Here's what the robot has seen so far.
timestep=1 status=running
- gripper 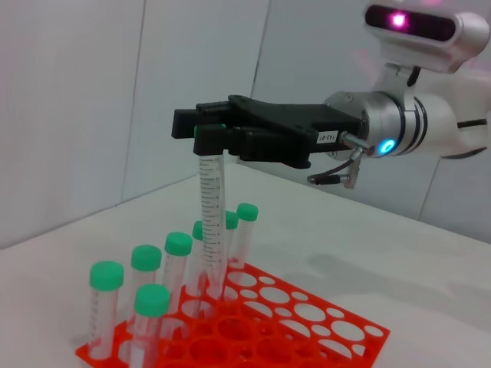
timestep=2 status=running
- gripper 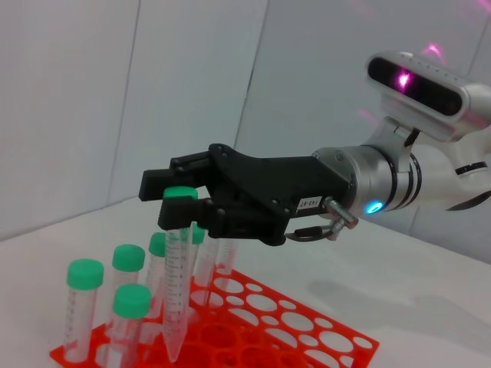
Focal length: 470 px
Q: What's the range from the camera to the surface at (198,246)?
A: 39.2 centimeters
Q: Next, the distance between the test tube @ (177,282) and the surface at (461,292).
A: 55.6 centimeters
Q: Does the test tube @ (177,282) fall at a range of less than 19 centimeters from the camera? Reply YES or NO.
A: NO
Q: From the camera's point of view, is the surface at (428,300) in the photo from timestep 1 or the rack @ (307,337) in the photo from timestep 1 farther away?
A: the surface at (428,300) in the photo from timestep 1
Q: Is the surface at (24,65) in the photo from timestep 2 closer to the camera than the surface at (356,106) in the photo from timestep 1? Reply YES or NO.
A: NO
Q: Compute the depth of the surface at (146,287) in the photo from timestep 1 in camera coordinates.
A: 28.6 centimeters
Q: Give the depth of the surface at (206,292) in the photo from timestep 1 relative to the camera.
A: 41.1 centimeters
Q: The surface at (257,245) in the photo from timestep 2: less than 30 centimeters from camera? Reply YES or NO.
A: NO
